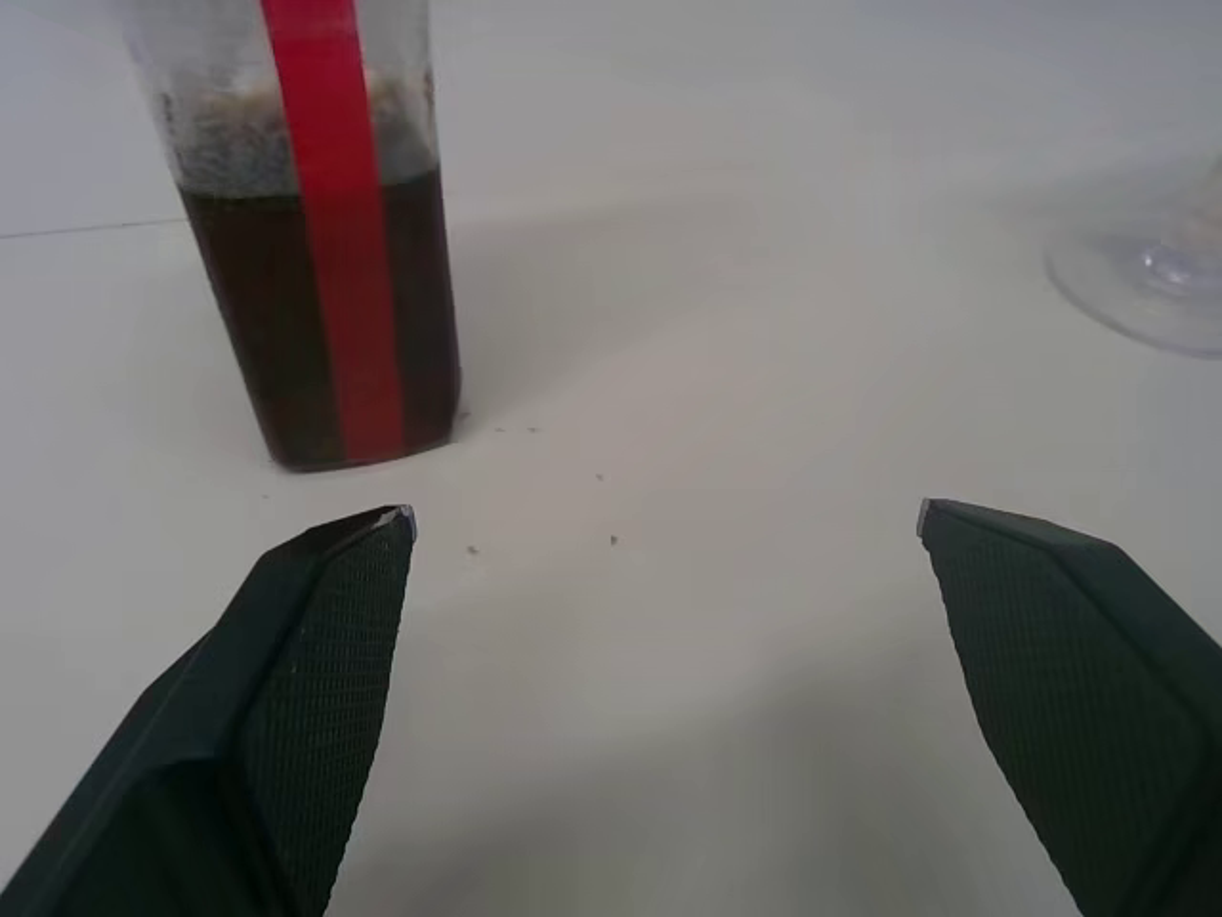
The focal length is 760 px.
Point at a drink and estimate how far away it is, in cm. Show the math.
Pixel: (260, 325)
Endpoints: (195, 237), (443, 216)
Size in the image = √((443 − 195)² + (237 − 216)²) = 249 px
Physical size ≈ 4.2 cm
Distance = focal length × physical size / size in the image = 760 × 4.2 / 249 = 12.8 cm
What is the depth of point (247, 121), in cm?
11.6
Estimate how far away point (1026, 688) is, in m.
0.078
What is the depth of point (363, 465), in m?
0.158
